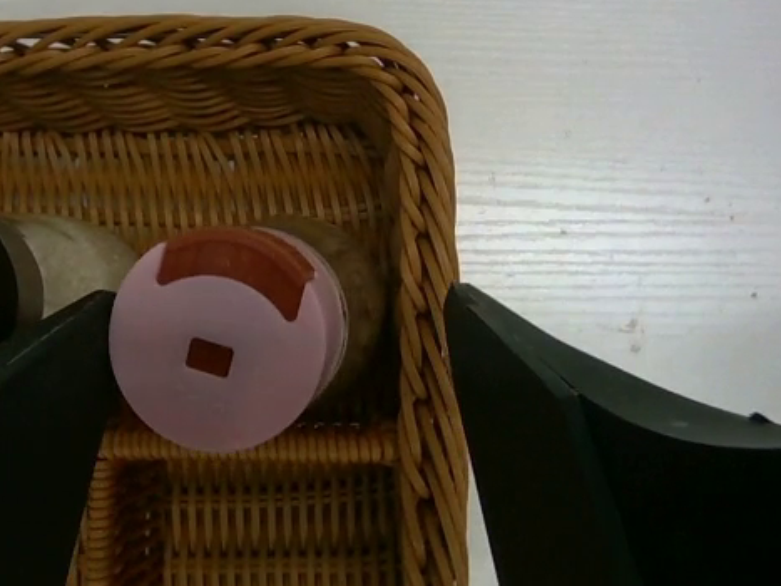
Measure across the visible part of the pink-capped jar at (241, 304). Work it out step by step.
Actual size ≈ 4.5 cm
Opposite edges: (233, 228), (257, 446)
Apparent size = sqrt((257 - 233)^2 + (446 - 228)^2) = 219 px
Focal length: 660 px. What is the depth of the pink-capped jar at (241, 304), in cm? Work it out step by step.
Depth = focal length * actual size / apparent size = 660 * 4.5 / 219 = 13.6 cm
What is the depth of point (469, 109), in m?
0.26
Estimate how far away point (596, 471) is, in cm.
7.3
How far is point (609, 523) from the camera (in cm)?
7.0
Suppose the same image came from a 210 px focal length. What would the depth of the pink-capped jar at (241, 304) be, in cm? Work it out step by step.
Depth = focal length * actual size / apparent size = 210 * 4.5 / 219 = 4.3 cm
